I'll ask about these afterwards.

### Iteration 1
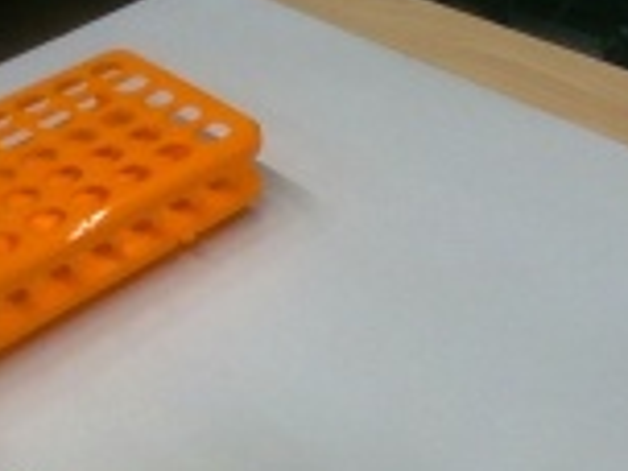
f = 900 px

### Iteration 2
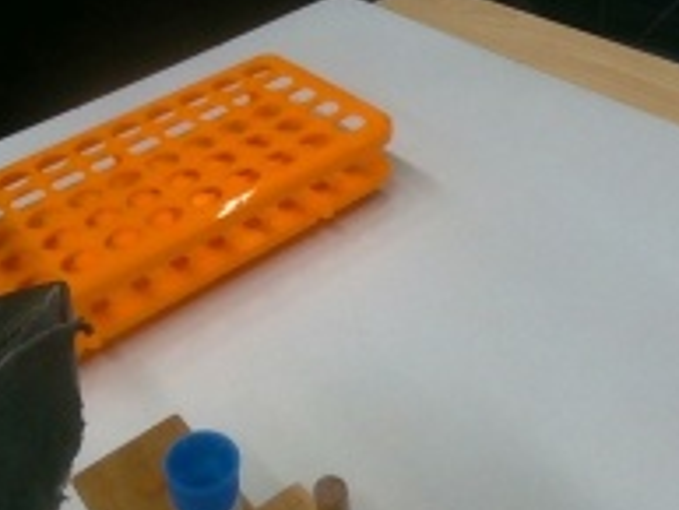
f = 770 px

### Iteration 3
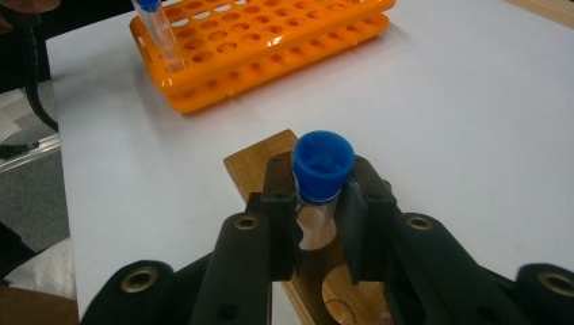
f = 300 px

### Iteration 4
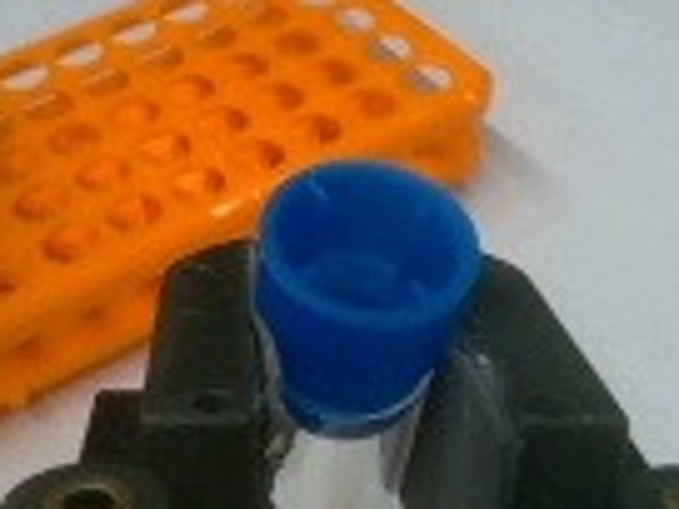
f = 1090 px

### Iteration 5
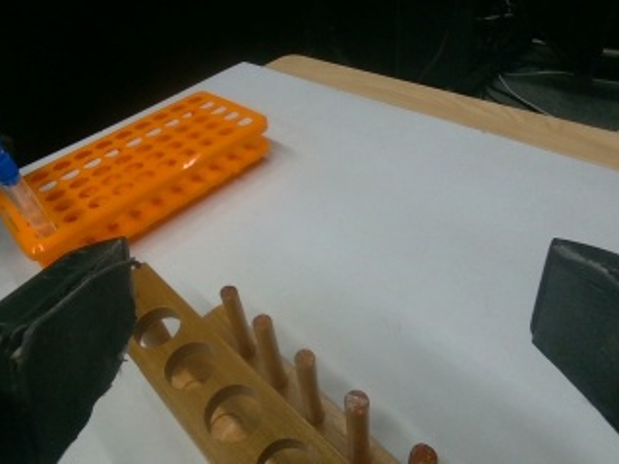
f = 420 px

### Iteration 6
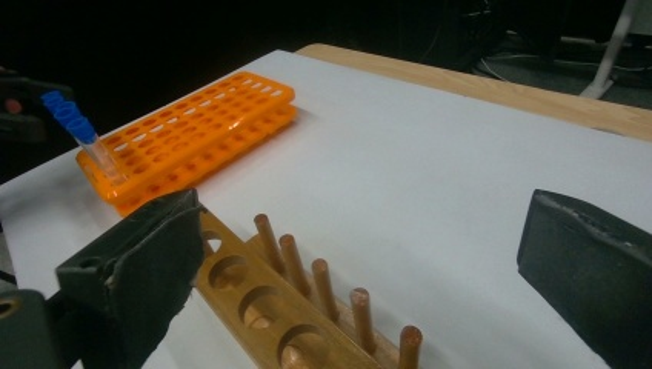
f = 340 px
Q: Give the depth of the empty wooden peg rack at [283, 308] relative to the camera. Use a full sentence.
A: In this image, the depth of the empty wooden peg rack at [283, 308] is roughly 16.0 cm.
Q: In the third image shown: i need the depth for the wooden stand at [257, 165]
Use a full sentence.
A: In camera coordinates, the wooden stand at [257, 165] has a depth of 12.9 cm.
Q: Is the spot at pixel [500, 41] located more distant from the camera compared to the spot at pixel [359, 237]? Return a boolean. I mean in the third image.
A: True
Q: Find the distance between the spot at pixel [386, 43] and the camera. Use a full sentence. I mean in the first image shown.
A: The range from the camera to the spot at pixel [386, 43] is 61.2 cm.
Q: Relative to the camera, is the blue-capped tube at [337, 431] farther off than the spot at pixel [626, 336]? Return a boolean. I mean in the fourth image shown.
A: False
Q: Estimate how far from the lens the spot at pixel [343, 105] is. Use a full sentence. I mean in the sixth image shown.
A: Along the camera's viewing axis, the spot at pixel [343, 105] is 46.6 cm out.
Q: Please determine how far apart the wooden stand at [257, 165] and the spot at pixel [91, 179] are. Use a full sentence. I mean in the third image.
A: The segment joining the wooden stand at [257, 165] and the spot at pixel [91, 179] has a length of 18.5 cm.
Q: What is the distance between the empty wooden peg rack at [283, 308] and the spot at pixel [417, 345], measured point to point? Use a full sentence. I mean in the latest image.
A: The empty wooden peg rack at [283, 308] and the spot at pixel [417, 345] sit about 6.4 cm from each other.
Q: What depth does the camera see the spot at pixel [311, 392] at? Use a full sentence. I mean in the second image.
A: From where the picture was taken, the spot at pixel [311, 392] is about 33.5 cm away.
